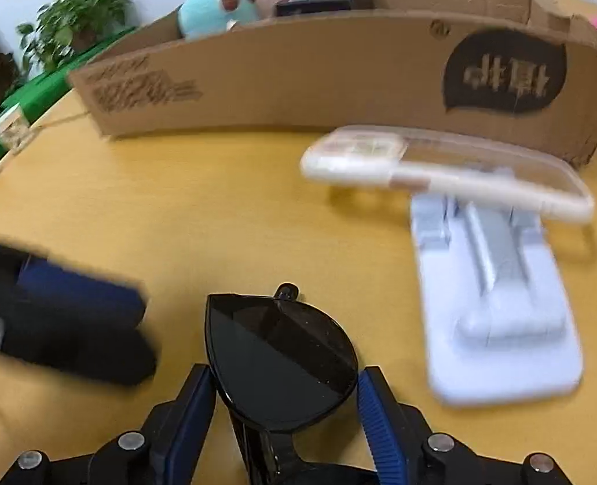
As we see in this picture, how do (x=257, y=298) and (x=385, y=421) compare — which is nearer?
(x=385, y=421)

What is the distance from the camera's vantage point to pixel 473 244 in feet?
0.45

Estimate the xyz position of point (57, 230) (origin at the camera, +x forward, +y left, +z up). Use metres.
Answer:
(0.253, 0.205, 0.015)

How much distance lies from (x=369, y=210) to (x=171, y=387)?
131mm

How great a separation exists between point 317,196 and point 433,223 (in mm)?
70

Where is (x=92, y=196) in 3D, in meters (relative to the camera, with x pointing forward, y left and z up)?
(0.269, 0.176, 0.043)

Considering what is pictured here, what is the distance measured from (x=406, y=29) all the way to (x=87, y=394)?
0.819 ft

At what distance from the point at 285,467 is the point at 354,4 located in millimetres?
450

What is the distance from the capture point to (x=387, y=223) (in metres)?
0.17

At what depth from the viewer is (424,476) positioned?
6.4cm

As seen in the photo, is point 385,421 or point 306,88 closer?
point 385,421

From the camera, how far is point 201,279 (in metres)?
0.18

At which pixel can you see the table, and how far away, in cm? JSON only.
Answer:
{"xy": [224, 207], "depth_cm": 21.1}

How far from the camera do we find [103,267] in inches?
8.06

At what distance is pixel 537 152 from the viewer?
0.578 ft

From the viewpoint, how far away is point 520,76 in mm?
146

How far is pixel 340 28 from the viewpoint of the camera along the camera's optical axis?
0.553 feet

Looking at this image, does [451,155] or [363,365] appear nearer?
[363,365]
